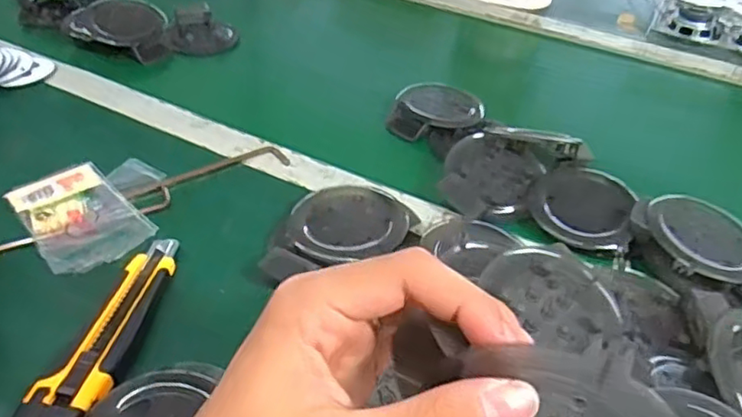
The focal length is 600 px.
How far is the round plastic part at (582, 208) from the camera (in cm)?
49.8
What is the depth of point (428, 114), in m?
0.60
